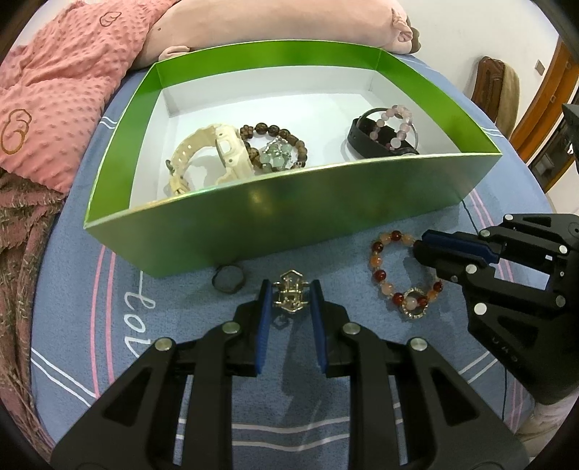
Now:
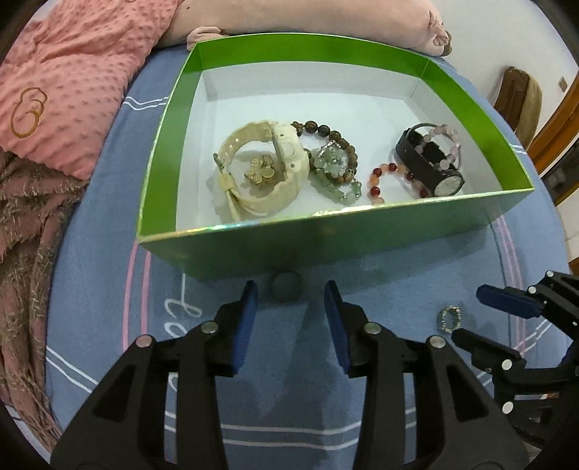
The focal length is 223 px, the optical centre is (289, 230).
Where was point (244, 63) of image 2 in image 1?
[201, 77]
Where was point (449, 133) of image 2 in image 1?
[400, 113]
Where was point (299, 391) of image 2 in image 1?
[250, 385]
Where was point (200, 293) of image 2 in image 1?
[155, 286]
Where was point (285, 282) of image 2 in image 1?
[231, 272]
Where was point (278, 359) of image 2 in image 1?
hidden
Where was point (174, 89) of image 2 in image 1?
[131, 100]
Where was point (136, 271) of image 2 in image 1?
[103, 270]
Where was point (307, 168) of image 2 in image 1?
[247, 162]
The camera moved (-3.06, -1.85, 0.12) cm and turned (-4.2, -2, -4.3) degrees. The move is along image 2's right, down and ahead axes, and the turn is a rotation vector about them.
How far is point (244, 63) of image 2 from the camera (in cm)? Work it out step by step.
Match in image 1: (201, 77)
Lens distortion: too large to triangulate
Estimated depth ≈ 17.5 cm
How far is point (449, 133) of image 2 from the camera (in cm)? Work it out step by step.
Match in image 1: (400, 113)
Lens distortion: too large to triangulate
Estimated depth ≈ 14.2 cm
